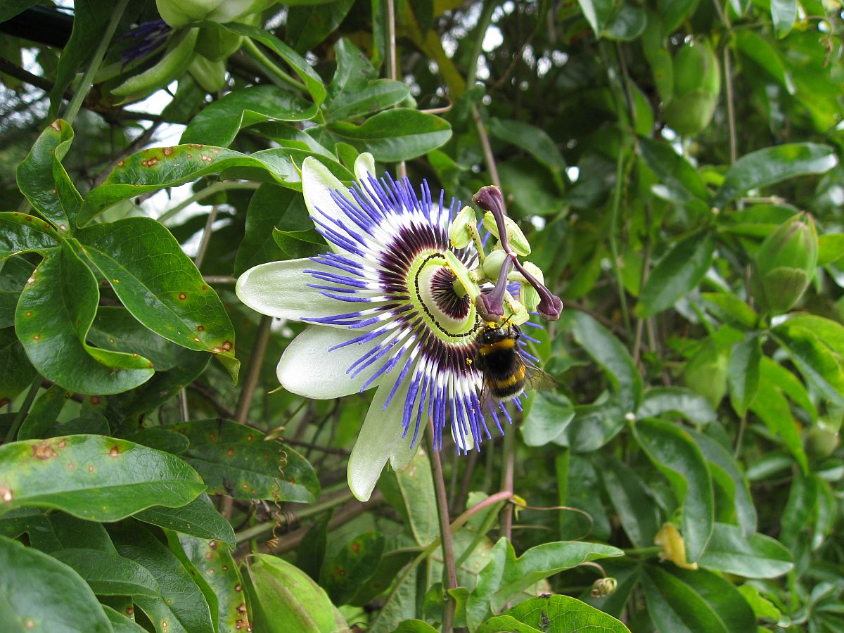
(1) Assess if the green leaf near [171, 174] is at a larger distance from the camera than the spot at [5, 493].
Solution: Yes
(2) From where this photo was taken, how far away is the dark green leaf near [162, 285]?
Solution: Depth: 273 millimeters.
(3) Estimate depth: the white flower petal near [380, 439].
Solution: Approximately 299 millimeters.
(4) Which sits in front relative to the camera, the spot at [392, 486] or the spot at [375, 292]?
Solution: The spot at [375, 292] is closer.
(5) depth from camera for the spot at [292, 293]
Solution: The depth is 288 millimeters.
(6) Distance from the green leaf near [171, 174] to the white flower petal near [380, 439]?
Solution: Straight line: 88 millimeters.
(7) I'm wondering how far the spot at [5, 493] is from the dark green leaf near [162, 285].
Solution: They're about 64 millimeters apart.
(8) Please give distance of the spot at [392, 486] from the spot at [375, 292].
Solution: About 105 millimeters apart.
